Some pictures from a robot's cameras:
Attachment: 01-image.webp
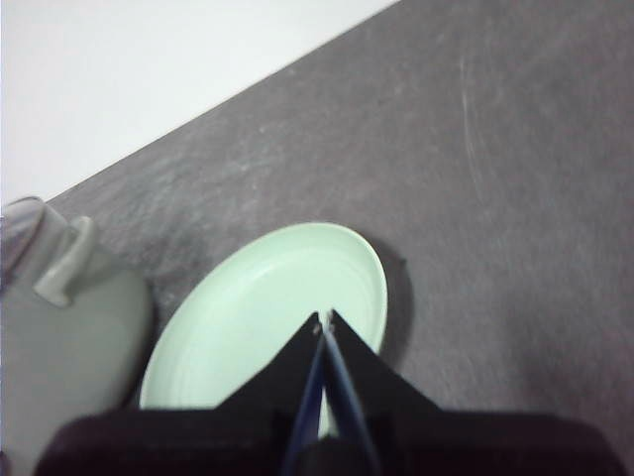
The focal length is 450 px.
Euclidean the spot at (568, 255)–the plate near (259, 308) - 22.3 cm
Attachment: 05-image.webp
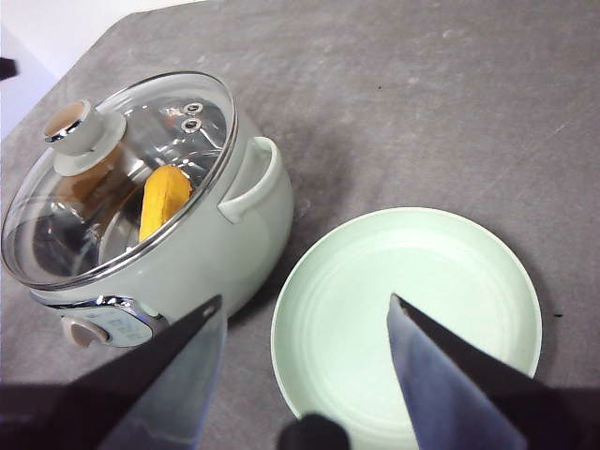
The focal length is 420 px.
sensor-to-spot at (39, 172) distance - 40.5 cm
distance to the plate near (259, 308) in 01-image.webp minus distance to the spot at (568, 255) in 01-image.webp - 10.1 cm
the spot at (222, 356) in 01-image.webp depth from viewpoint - 34.4 cm
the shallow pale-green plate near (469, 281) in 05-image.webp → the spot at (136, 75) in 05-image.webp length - 73.3 cm
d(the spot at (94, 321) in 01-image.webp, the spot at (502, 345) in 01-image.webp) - 28.4 cm
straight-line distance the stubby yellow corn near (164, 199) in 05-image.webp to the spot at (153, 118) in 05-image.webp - 8.2 cm
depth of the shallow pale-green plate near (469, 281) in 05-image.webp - 33.0 cm
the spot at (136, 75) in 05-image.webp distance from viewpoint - 80.6 cm
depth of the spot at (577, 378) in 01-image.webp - 21.5 cm
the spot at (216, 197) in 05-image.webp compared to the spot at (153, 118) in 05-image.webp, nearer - The spot at (216, 197) in 05-image.webp
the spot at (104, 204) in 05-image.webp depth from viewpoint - 43.9 cm
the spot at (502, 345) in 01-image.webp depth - 24.3 cm
